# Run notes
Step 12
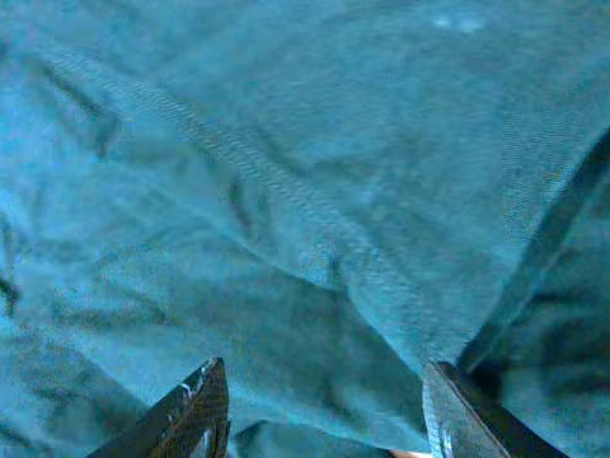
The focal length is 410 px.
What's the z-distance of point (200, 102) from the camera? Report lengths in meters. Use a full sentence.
Relative to the camera, point (200, 102) sits at a depth of 0.193 metres.
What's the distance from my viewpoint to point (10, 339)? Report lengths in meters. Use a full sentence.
Relative to the camera, point (10, 339) sits at a depth of 0.277 metres.
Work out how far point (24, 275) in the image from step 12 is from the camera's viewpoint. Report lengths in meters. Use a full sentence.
Point (24, 275) in the image from step 12 sits 0.266 metres from the camera.
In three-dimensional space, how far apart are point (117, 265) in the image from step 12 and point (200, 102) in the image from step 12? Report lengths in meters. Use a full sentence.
Point (117, 265) in the image from step 12 and point (200, 102) in the image from step 12 sit about 0.101 metres from each other.
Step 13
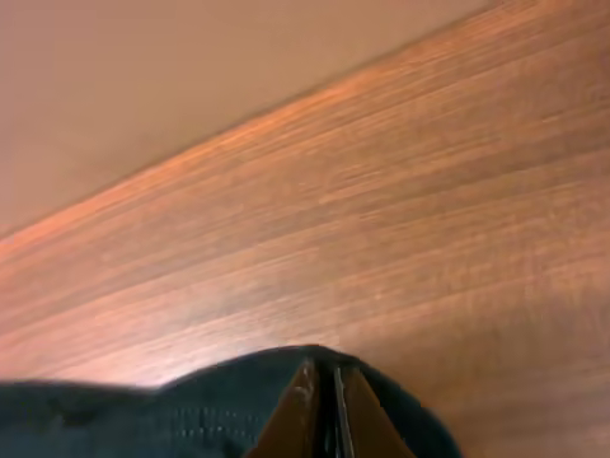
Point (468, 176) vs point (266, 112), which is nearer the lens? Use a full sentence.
Of point (468, 176) and point (266, 112), the lower depth value goes to point (468, 176).
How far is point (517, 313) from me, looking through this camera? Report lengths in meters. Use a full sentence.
In camera coordinates, point (517, 313) has a depth of 0.193 metres.
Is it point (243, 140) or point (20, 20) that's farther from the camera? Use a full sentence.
Measured from the camera, the farther of point (243, 140) and point (20, 20) is point (243, 140).
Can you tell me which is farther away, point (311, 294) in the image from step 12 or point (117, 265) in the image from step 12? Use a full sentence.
As for point (311, 294) in the image from step 12 and point (117, 265) in the image from step 12, the farther away is point (117, 265) in the image from step 12.
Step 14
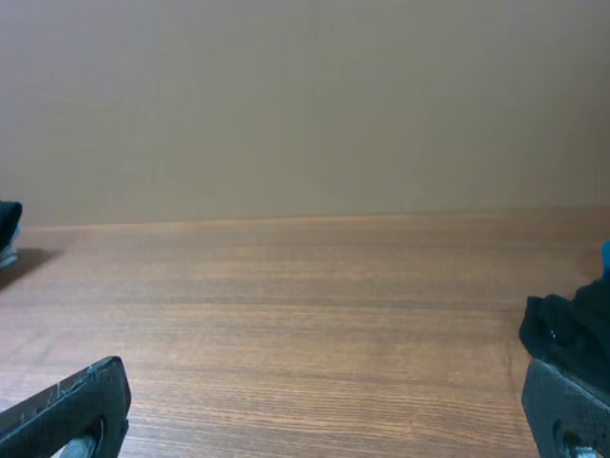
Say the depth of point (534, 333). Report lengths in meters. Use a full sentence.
Point (534, 333) lies at roughly 0.330 metres from the camera.
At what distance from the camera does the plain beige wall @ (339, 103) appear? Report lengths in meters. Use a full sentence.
The distance from the camera to the plain beige wall @ (339, 103) is 0.561 metres.
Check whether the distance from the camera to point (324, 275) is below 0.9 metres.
Yep.
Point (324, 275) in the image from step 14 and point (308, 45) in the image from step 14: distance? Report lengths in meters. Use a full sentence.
The segment joining point (324, 275) in the image from step 14 and point (308, 45) in the image from step 14 has a length of 0.297 metres.
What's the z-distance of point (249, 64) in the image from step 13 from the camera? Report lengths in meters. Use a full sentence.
The depth at point (249, 64) in the image from step 13 is 0.264 metres.
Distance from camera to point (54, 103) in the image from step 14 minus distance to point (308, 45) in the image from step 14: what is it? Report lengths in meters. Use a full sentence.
The camera's distance to point (54, 103) in the image from step 14 is greater than its distance to point (308, 45) in the image from step 14 by 0.122 metres.
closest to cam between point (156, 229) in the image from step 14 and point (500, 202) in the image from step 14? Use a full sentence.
Between point (156, 229) in the image from step 14 and point (500, 202) in the image from step 14, the one that comes first in depth is point (500, 202) in the image from step 14.
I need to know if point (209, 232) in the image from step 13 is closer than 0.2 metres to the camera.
Nope.
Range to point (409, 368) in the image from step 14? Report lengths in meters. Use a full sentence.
The camera sees point (409, 368) in the image from step 14 at a depth of 0.337 metres.
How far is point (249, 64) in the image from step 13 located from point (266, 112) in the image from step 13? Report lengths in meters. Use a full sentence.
The estimated distance from point (266, 112) in the image from step 13 to point (249, 64) in the image from step 13 is 0.046 metres.
